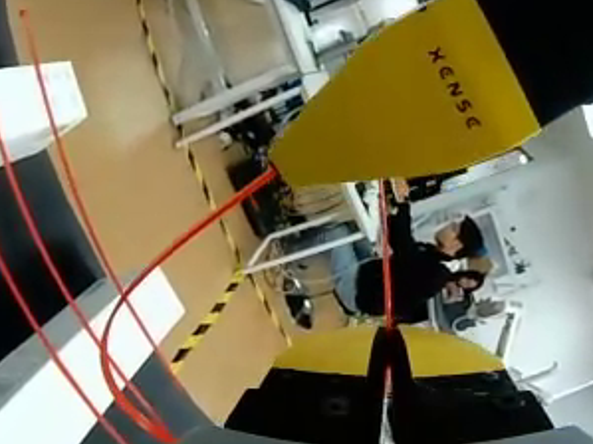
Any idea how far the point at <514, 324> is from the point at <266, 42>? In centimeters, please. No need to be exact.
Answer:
~319 centimeters
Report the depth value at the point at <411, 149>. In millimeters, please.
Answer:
The point at <411, 149> sits about 67 millimeters away.
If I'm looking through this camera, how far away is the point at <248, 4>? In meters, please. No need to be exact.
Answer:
About 3.51 meters.
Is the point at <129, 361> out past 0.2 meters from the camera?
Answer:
yes
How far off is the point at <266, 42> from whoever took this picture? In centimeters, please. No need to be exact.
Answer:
Looks like 370 centimeters.
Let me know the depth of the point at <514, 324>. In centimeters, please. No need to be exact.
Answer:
It's 237 centimeters away.
